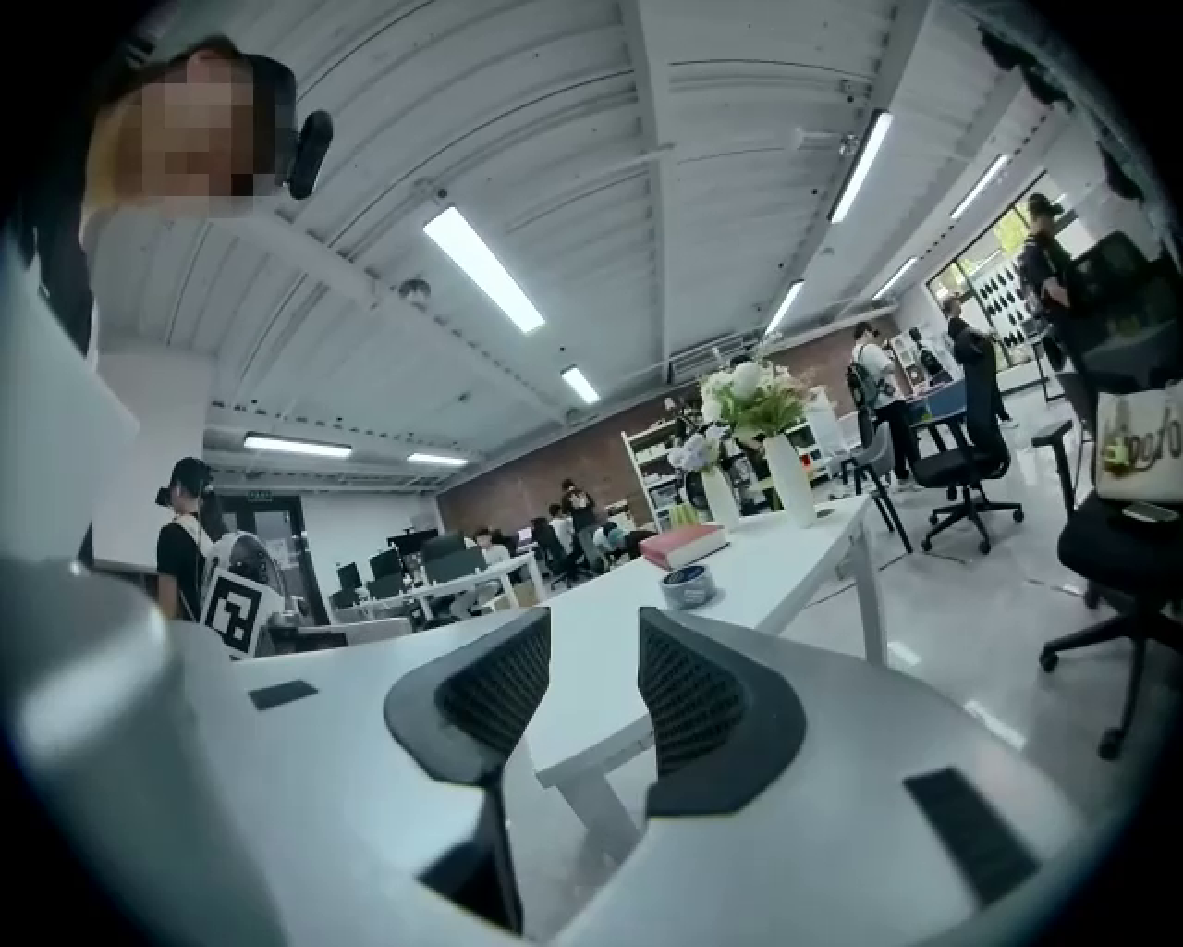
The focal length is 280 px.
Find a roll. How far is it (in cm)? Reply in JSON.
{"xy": [686, 585], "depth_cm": 41.3}
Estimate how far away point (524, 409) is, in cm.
438.2
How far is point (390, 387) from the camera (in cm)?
254.7
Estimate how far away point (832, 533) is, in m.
0.421
